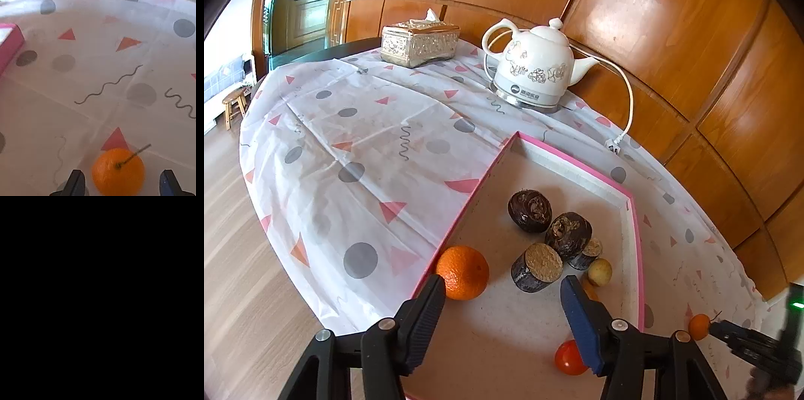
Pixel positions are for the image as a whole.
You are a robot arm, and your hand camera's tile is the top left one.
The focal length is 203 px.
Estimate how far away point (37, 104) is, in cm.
20.1
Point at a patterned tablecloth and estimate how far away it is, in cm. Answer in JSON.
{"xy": [192, 49], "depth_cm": 23.4}
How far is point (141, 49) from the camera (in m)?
0.235
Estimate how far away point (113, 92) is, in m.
0.207
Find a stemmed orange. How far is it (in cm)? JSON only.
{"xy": [118, 173], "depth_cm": 13.5}
